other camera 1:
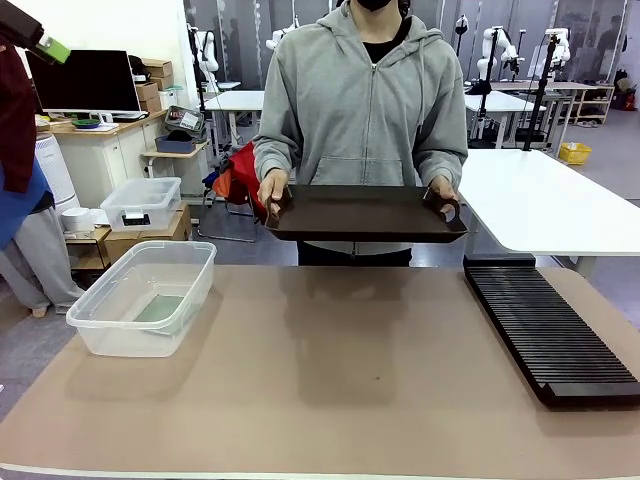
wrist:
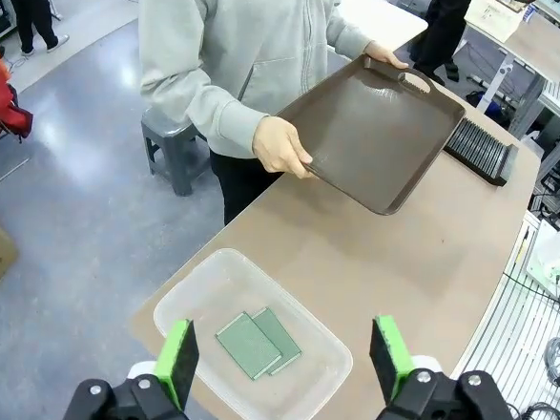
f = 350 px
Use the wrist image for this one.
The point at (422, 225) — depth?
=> 79 cm
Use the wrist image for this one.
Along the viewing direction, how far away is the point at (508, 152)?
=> 89 cm
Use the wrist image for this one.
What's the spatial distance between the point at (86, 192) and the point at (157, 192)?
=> 47 cm
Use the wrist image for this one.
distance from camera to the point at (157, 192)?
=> 183 cm
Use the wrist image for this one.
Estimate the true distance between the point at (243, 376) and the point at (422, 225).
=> 53 cm
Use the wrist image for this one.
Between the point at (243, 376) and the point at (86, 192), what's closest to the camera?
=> the point at (243, 376)
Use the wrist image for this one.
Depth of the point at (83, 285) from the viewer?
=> 153 cm
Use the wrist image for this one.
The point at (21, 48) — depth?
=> 248 cm
